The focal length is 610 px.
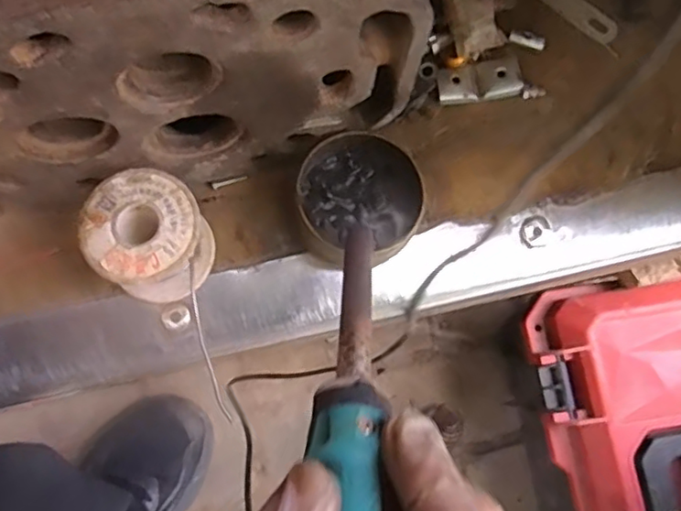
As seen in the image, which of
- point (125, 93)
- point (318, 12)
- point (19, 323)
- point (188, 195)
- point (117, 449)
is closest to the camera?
point (318, 12)

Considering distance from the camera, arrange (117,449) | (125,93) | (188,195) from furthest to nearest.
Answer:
(117,449), (188,195), (125,93)

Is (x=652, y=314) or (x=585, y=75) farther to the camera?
(x=652, y=314)

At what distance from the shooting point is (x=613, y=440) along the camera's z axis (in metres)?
0.447

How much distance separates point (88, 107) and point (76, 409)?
45.9 cm

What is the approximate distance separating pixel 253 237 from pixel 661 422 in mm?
336

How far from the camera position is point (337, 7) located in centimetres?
20.8

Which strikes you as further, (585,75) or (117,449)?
(117,449)

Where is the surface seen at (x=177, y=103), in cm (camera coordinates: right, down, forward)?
(-6.8, -6.3, 24.8)

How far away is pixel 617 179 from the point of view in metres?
0.339

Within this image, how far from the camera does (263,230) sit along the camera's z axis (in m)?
0.328

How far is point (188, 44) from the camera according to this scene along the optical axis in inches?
8.10

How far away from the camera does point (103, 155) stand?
0.271m

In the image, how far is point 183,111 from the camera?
0.252m

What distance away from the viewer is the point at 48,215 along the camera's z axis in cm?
32.6

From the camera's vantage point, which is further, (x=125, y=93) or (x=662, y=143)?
(x=662, y=143)

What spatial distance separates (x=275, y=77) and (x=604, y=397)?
1.160ft

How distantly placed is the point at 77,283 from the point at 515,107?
0.851ft

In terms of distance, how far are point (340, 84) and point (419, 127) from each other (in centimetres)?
8.0

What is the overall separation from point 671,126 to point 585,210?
6.9cm

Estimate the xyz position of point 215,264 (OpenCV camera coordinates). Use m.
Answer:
(-0.067, 0.005, 0.320)

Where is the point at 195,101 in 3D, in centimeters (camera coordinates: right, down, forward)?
(-6.1, -6.4, 25.0)

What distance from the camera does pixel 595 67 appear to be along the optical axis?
34.7 centimetres
